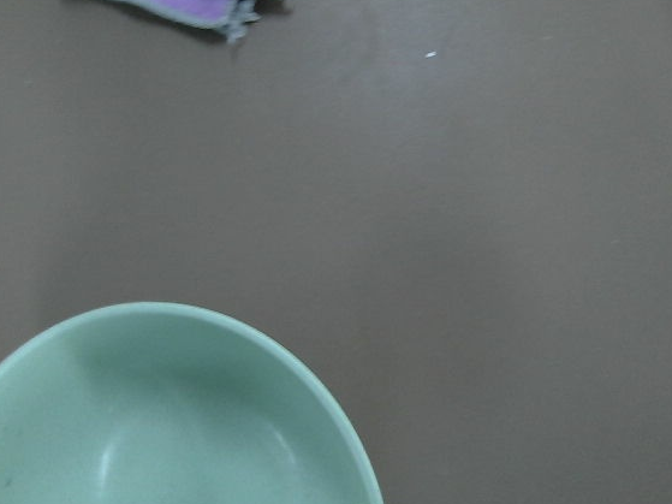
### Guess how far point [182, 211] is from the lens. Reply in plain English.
Somewhere near 295 mm.

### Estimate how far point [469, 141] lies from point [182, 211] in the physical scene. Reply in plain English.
The distance is about 156 mm.

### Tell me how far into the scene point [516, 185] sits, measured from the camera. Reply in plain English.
It's 284 mm away.

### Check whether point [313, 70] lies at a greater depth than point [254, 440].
yes

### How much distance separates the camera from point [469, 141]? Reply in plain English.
About 289 mm from the camera.

